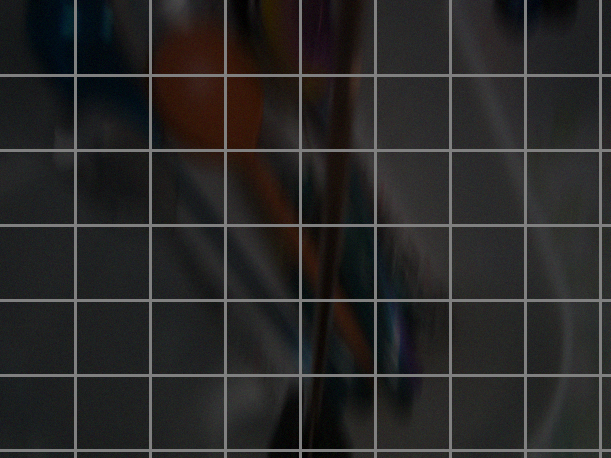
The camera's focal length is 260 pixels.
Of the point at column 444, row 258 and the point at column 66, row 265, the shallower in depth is the point at column 66, row 265.
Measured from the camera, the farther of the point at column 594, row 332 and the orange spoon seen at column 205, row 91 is the point at column 594, row 332.
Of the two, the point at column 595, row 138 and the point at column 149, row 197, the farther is the point at column 595, row 138.
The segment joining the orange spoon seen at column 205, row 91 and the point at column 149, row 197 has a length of 51 mm.
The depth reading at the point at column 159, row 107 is 98 mm.
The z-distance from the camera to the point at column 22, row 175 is 106 mm.
